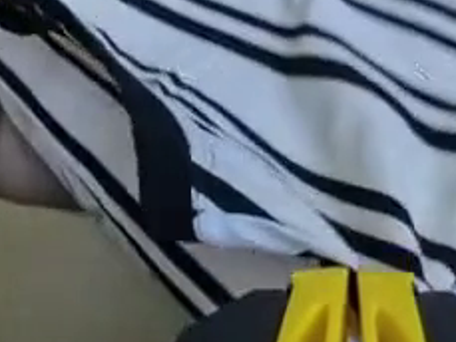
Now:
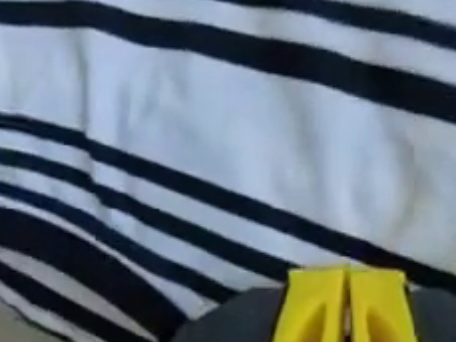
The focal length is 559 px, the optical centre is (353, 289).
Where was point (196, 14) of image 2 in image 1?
[267, 42]
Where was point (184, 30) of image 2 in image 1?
[260, 55]
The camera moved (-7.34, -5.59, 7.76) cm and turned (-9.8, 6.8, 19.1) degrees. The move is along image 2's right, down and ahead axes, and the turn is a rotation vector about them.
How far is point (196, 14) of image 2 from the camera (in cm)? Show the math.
Same point in image 1: (267, 42)
Lens distortion: too large to triangulate
Depth by eye ≈ 18.8 cm
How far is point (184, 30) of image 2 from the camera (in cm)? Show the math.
Same point in image 1: (260, 55)
Lens distortion: too large to triangulate
Depth by eye ≈ 19.0 cm
